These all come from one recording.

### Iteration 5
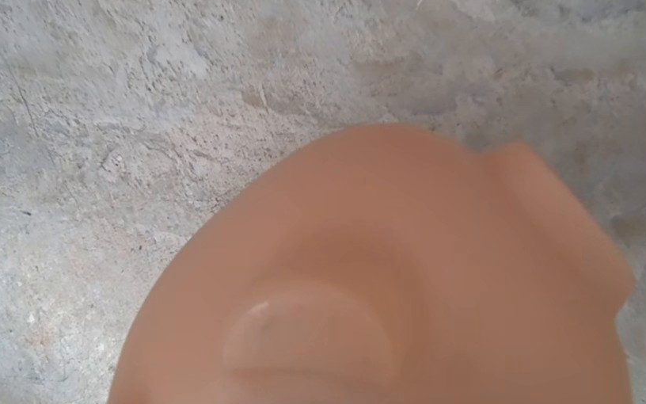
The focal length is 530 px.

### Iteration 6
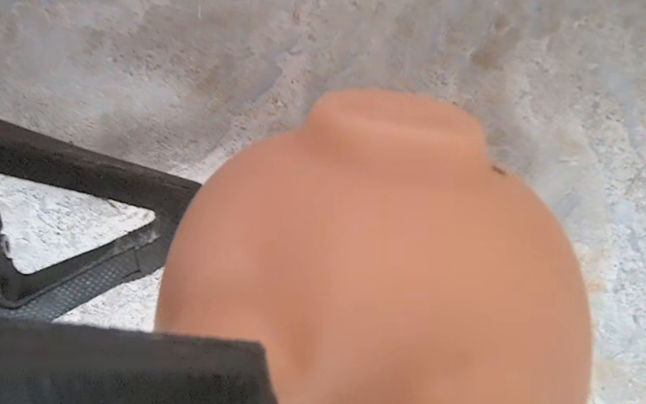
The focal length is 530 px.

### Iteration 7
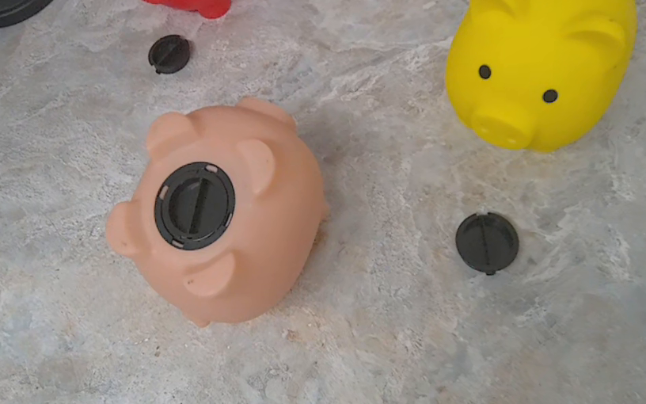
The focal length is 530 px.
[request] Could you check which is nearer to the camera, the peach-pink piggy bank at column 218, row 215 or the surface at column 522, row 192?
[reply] the peach-pink piggy bank at column 218, row 215
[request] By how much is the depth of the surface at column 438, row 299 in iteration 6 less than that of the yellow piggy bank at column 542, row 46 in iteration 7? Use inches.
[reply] 7.6 in
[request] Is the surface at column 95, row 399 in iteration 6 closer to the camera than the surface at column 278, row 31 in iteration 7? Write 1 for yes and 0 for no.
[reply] 1
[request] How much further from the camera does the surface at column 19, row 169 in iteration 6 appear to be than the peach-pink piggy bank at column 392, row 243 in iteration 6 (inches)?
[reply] roughly 1.3 in
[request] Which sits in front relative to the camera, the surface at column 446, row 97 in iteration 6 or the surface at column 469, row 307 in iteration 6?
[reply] the surface at column 469, row 307 in iteration 6
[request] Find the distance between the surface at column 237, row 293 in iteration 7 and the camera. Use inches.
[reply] roughly 10.5 in
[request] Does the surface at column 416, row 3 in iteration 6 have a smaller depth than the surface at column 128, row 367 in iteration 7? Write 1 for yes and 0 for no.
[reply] 1
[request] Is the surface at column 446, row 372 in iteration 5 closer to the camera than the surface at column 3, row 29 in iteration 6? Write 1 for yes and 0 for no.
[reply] 1
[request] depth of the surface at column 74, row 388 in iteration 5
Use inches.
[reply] roughly 7.6 in
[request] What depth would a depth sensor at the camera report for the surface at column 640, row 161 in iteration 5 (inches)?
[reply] roughly 7.3 in
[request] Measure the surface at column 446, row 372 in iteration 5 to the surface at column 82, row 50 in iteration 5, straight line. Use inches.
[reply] roughly 6.4 in
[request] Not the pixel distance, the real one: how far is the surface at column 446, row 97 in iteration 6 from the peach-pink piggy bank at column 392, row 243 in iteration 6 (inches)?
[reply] roughly 3.9 in
